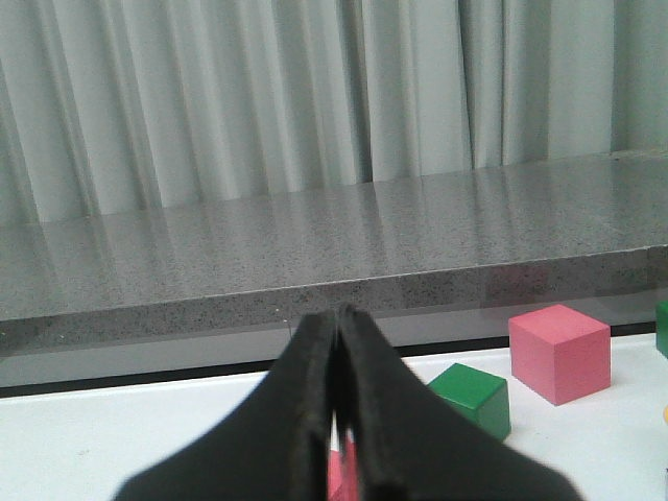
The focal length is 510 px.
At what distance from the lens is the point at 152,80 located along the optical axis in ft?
3.656

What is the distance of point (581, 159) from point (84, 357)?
93.0 centimetres

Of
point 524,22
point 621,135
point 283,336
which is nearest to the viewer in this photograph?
point 283,336

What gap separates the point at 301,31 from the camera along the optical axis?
111.1 centimetres

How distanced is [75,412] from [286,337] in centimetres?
23.2

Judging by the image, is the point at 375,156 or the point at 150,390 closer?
the point at 150,390

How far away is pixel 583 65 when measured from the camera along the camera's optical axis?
1104 mm

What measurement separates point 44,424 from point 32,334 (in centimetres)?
10.1

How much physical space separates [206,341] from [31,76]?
88.0 cm

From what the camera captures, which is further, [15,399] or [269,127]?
[269,127]

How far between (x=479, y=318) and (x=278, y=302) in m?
0.214

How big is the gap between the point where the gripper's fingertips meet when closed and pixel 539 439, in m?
0.362

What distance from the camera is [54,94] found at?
115.3 centimetres

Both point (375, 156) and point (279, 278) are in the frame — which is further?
point (375, 156)

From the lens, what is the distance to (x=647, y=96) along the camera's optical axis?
113.9 centimetres

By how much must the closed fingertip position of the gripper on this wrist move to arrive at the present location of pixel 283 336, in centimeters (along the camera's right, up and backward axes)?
(-5.6, -8.5, -45.2)

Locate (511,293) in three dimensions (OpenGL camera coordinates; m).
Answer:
(0.183, -0.067, -0.533)

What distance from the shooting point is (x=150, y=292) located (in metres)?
0.593

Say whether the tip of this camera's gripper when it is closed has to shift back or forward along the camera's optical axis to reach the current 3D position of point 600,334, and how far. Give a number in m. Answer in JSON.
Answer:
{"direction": "forward", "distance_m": 0.327}

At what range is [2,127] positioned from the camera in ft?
3.806

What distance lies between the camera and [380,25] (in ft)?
3.531

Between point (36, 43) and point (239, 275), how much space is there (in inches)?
34.35

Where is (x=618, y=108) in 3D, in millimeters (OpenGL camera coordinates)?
(617, 264, -1130)

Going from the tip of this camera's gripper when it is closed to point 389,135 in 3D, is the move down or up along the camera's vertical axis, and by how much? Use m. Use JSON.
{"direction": "up", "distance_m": 0.241}

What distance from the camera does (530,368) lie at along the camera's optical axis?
1.537ft

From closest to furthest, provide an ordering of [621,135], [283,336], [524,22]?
[283,336]
[524,22]
[621,135]

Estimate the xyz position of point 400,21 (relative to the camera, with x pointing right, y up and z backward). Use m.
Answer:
(0.138, 0.436, -1.086)
